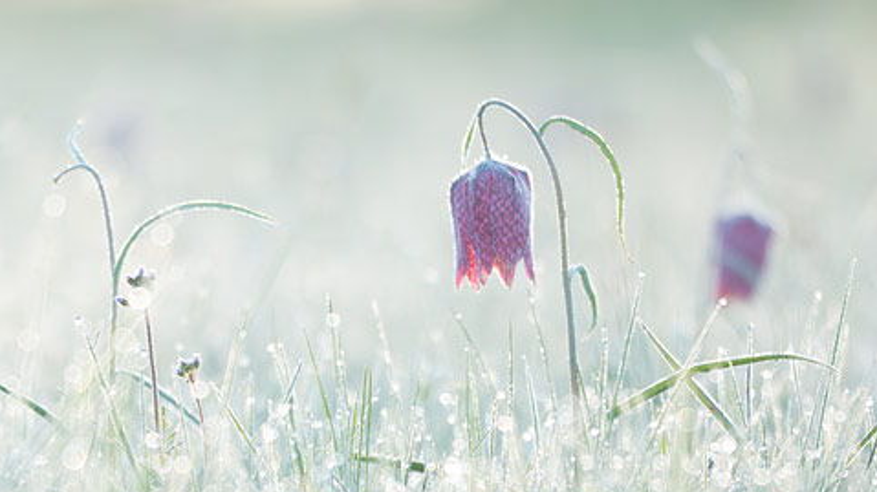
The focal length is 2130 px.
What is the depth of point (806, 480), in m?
0.576
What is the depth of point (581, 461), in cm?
57.1
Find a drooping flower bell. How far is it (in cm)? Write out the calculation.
Pixel: (493, 222)
Endpoints: (480, 288), (495, 160)
Span in pixels = sqrt((495 - 480)^2 + (288 - 160)^2) = 129 px
True span: about 3.8 cm
Distance = focal length * true span / span in pixels = 2130 * 3.8 / 129 = 62.7 cm
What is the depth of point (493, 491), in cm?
57.8
